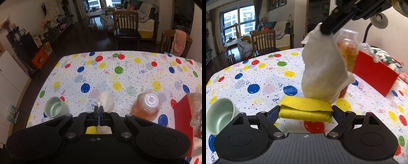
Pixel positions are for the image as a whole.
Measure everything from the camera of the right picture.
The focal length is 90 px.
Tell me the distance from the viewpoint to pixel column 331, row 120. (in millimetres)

Depth: 122 millimetres.

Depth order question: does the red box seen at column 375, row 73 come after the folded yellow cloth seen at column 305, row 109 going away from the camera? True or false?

true

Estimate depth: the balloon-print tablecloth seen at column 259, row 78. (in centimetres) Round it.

About 31 centimetres from the camera.

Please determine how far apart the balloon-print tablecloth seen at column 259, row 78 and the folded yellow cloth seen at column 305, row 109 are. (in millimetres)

Straight line: 256 millimetres.

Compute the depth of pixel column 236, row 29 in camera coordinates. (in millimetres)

It's about 2698 millimetres away.

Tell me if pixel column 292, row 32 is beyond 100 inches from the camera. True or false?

false

